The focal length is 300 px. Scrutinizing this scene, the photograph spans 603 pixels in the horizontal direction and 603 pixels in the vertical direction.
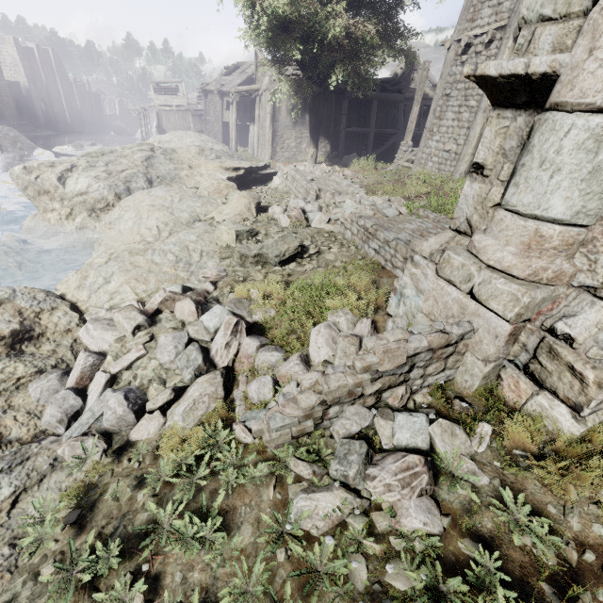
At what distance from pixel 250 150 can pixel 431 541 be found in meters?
35.0

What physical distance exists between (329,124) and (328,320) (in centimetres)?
2466

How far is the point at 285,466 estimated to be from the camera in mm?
2619

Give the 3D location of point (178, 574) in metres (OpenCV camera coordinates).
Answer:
(-0.86, 1.90, 2.11)

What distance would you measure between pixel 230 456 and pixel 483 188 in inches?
145

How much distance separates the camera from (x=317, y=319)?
4242mm

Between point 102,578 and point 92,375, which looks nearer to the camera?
point 102,578

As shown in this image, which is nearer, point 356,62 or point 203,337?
point 203,337

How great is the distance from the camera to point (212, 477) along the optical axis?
8.96 ft

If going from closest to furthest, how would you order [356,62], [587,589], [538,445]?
1. [587,589]
2. [538,445]
3. [356,62]

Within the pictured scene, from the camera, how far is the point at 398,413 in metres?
2.72

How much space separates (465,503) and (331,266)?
4.09 meters

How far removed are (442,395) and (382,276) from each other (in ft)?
8.75

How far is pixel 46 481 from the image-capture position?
124 inches

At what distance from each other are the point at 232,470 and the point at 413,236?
4.95 metres

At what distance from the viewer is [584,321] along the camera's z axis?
7.81 ft

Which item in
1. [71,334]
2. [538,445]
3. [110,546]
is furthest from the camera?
[71,334]

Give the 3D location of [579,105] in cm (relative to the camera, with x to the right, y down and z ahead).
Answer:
(192, -135, 208)

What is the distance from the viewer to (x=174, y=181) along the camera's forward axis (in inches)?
523

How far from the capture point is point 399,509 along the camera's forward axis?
85.3 inches

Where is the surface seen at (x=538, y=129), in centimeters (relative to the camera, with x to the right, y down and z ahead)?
(185, -134, 235)

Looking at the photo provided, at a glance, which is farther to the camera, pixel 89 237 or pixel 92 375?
pixel 89 237

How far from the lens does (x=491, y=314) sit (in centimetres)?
270
